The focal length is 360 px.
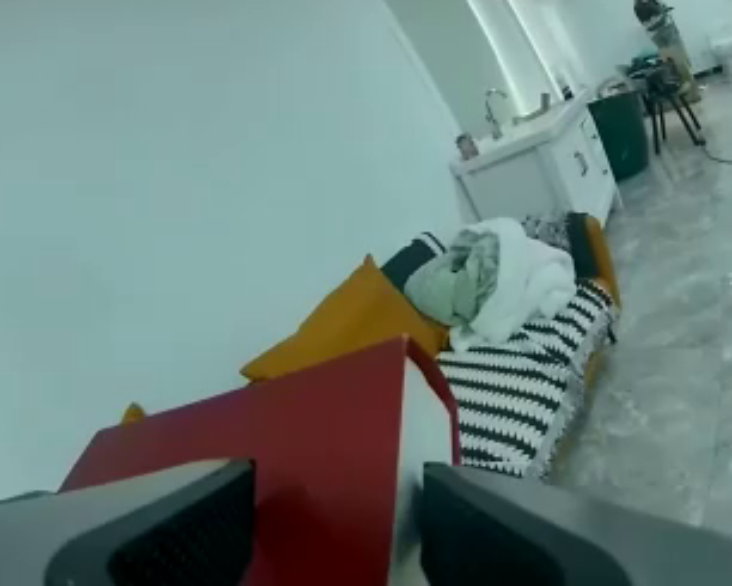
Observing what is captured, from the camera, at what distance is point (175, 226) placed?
0.953 meters

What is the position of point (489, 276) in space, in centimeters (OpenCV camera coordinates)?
(36.9, -5.0, 106.0)

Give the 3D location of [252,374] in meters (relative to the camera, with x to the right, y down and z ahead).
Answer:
(-0.291, 0.211, 0.893)

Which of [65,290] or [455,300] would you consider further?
[455,300]

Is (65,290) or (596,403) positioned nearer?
(65,290)

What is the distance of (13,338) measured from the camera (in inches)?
26.54

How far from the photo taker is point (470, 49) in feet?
7.886

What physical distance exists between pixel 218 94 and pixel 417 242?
2.997 ft

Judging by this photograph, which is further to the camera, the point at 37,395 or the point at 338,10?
the point at 338,10

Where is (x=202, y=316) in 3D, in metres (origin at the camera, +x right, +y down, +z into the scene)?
(-0.468, 0.069, 0.976)

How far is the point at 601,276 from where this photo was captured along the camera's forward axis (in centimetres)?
105.9

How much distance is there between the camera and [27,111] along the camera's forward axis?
0.705m

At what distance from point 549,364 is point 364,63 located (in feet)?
4.681

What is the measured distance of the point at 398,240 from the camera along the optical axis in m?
1.451

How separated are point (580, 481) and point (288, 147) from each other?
4.617 ft

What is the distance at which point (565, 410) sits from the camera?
0.759m

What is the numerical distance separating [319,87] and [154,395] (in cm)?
123.4

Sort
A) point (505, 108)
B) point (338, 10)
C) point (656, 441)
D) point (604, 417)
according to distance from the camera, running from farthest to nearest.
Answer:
point (505, 108) > point (338, 10) > point (604, 417) > point (656, 441)

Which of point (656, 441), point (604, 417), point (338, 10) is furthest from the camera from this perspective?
point (338, 10)

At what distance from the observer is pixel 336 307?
1031 millimetres

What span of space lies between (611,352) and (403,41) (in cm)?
173.6

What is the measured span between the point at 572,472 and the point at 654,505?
10.04 inches

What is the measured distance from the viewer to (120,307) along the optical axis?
84.8cm
